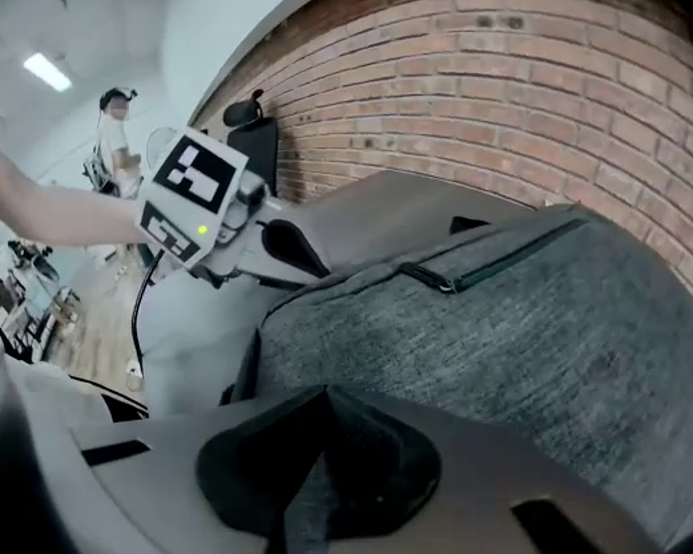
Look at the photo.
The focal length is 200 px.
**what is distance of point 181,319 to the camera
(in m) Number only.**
0.248

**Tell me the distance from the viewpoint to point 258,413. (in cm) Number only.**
6.7

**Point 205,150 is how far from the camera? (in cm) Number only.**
12.0

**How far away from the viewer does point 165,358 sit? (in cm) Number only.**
19.7

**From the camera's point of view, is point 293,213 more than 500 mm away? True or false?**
False.

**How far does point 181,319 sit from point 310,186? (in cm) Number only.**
102.3

